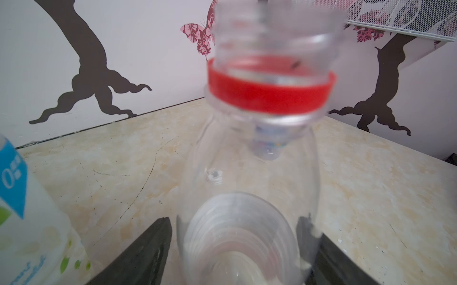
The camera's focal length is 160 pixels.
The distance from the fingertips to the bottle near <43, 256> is 10 cm.
